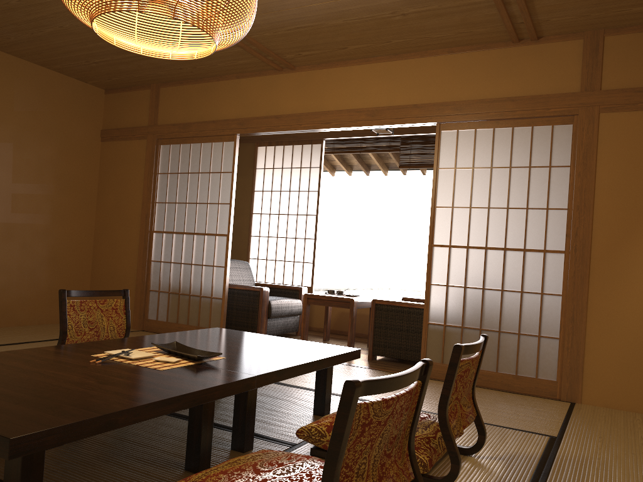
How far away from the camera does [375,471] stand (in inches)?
57.5

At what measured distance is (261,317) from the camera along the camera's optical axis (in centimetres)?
535

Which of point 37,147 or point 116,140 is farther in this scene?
point 116,140

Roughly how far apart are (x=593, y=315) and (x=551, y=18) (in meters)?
1.97

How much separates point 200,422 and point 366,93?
10.6 feet

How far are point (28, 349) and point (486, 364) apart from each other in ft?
17.2

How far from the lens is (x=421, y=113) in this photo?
14.1 ft

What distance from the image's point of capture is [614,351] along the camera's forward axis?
142 inches

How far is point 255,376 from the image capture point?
2159 mm

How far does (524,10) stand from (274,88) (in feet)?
7.36

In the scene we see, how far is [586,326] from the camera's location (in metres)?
3.69

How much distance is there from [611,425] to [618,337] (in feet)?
2.16

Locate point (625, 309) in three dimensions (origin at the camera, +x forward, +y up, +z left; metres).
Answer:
(3.59, -0.37, -1.96)

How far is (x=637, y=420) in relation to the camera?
333cm

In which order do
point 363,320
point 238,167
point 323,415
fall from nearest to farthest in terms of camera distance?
point 323,415, point 363,320, point 238,167

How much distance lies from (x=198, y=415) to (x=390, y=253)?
1080 centimetres

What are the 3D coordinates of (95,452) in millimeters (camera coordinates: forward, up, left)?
(2205, -793, 894)

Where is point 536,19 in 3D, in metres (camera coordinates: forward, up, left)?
(3.65, 1.53, -1.41)

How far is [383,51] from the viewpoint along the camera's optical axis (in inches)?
172

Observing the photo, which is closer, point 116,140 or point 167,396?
point 167,396

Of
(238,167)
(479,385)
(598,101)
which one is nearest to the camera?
(598,101)

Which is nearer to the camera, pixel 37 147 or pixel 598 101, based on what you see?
pixel 598 101

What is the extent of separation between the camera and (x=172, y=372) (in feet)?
6.95
